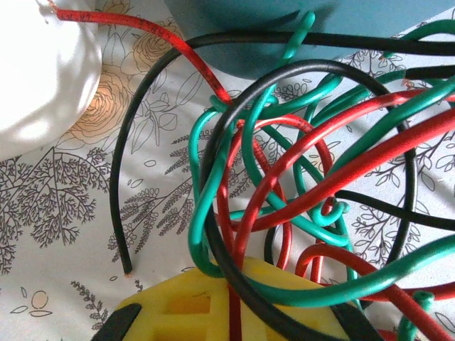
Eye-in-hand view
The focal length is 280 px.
what in-plane offset gets the end effector aligned with the teal bin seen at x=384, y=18 in the wrist cam view
Use centimetres. A rough figure will do.
5cm right; 8cm up

What's the remaining forward stroke to the teal bin? Use centimetres. A rough figure will do.
around 4cm

